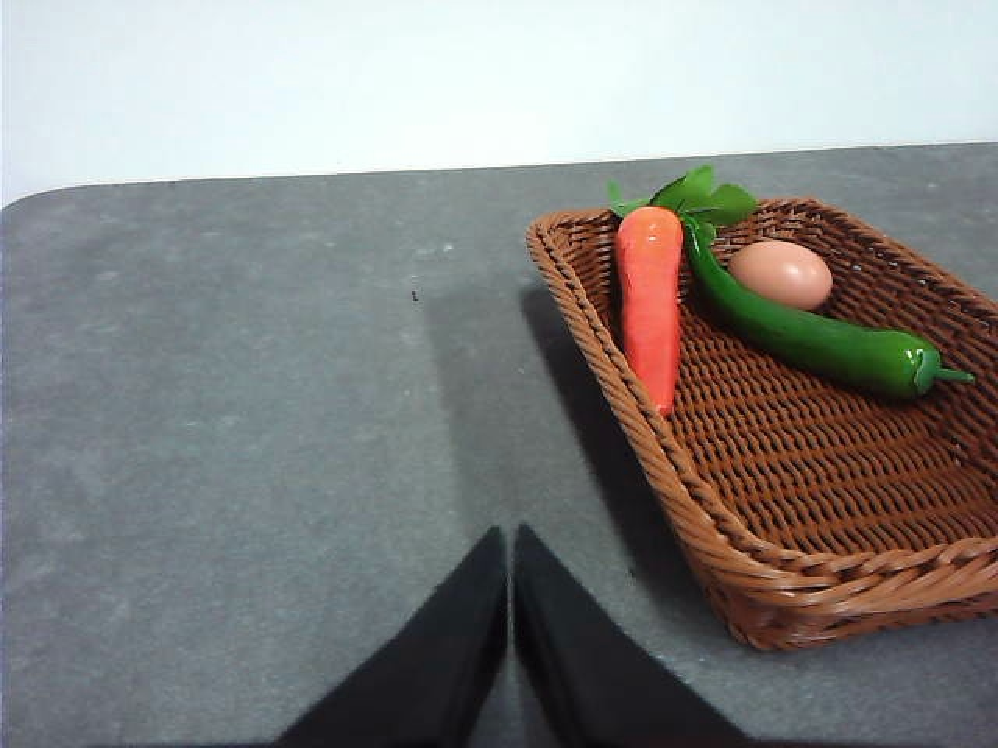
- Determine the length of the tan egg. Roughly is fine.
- Measured end to end, the tan egg is approximately 6 cm.
